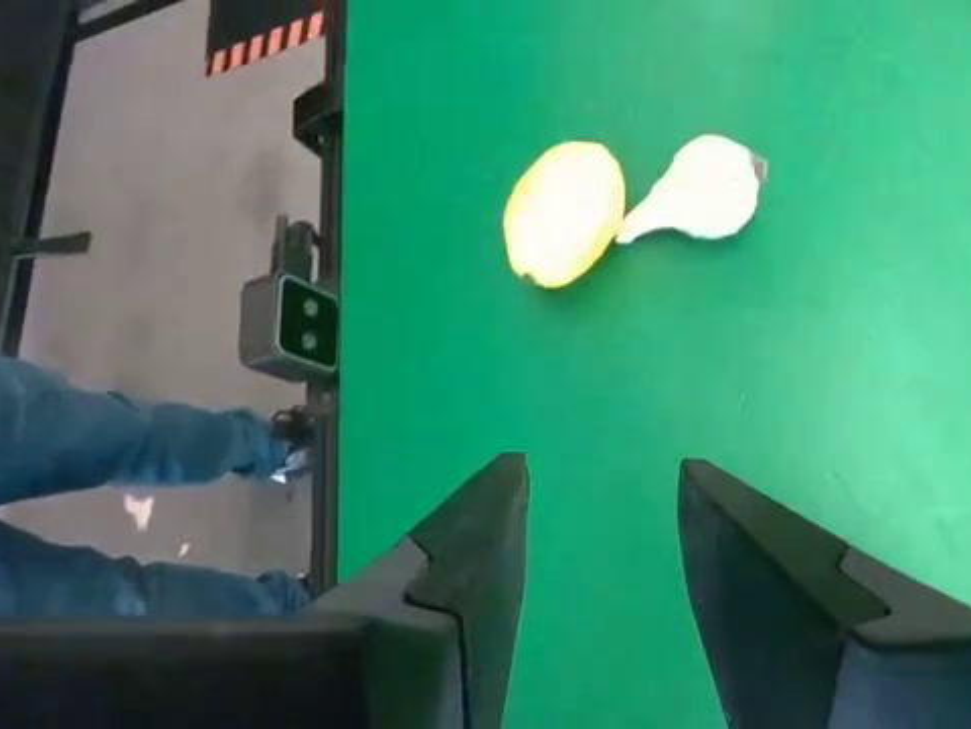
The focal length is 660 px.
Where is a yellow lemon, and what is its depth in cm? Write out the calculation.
Pixel: (565, 211)
Opposite edges: (530, 281), (598, 145)
Size in pixels = sqrt((598 - 530)^2 + (281 - 145)^2) = 152 px
Physical size: about 6.8 cm
Distance from the camera = focal length * physical size / size in pixels = 660 * 6.8 / 152 = 29.5 cm
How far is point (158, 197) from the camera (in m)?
1.695
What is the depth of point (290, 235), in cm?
35.2
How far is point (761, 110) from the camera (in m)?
0.309
